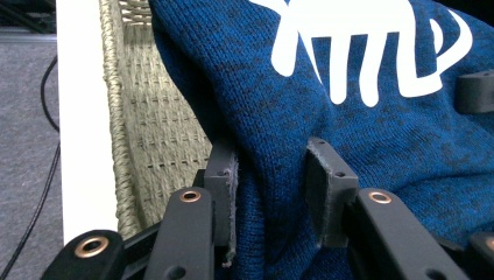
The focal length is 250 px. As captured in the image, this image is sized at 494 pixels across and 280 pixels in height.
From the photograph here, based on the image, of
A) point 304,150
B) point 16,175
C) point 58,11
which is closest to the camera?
point 304,150

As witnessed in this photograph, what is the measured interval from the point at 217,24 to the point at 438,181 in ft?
0.436

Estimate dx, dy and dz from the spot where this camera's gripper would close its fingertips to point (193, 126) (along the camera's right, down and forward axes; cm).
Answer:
(-6.6, -2.2, 15.5)

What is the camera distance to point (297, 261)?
0.303 feet

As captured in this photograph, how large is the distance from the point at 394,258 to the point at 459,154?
0.431 feet

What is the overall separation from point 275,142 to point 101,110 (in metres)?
0.233

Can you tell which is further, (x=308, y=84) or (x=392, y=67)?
(x=392, y=67)

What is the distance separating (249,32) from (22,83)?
1.288 m

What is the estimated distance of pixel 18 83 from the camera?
0.993 metres

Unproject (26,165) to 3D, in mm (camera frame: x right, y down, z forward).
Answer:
(-765, 90, 869)

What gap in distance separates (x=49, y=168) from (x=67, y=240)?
888 mm

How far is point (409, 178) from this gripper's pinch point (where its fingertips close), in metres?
0.070

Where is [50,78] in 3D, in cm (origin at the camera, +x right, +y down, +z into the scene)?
(-80.5, -25.2, 102.7)

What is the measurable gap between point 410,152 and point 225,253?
0.108 m

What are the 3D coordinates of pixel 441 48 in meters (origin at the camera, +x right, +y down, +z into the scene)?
(0.122, -0.058, 0.158)

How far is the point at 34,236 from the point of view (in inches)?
31.13

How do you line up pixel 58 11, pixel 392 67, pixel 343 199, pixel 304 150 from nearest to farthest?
pixel 343 199
pixel 304 150
pixel 392 67
pixel 58 11

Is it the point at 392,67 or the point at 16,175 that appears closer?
the point at 392,67

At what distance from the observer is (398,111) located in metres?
0.140

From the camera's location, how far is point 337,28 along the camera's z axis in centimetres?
13.1

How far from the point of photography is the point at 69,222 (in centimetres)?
20.2

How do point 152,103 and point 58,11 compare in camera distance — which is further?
point 58,11

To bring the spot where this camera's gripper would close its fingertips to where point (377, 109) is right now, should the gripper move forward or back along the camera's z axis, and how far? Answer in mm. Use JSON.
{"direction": "forward", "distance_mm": 23}

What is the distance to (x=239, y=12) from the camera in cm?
8.8

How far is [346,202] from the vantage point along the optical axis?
0.073m

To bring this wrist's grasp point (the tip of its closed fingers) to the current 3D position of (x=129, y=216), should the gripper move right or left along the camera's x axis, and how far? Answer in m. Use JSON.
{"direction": "left", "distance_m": 0.059}

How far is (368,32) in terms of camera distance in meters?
0.140
